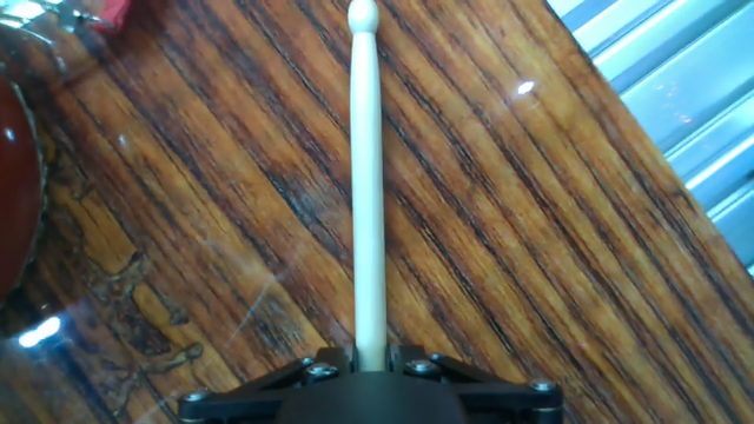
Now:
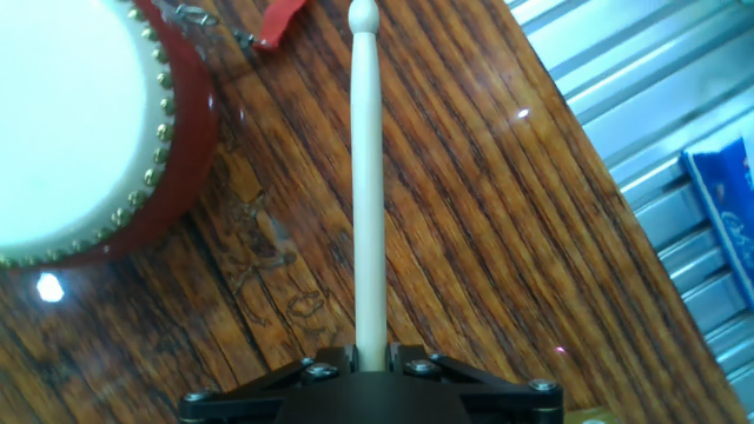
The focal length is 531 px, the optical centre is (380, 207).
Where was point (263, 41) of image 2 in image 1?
[101, 19]
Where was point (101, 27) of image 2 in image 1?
out of view
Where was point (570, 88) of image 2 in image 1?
[598, 41]
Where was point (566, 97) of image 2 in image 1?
[591, 54]
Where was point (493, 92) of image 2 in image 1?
[478, 59]
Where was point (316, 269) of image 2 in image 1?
[237, 362]
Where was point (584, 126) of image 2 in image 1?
[625, 95]
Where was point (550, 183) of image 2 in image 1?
[581, 187]
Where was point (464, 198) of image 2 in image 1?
[452, 225]
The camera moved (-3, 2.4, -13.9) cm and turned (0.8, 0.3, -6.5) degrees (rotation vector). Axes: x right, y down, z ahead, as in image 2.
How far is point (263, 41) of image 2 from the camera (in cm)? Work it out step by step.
In image 1: (101, 19)
Lens distortion: small
With the camera's turn undone = (101, 19) rotated by (-0.8, -0.3, 6.5) degrees = (122, -4)
Disparity in x = 122 - 263 = -141 px
Pixels from centre = 122 - 380 = -258 px
Depth = (focal length · move right - pixels from centre · move ahead) / disparity = (531 · (-3) - (-258) · (-13.9)) / (-141) = (-1593 - 3586.2) / (-141) = -5179.2 / (-141) = 36.7 cm
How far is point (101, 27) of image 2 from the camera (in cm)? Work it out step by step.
In image 1: out of view, so can't triangulate
Depth by eye ≈ 26.6 cm
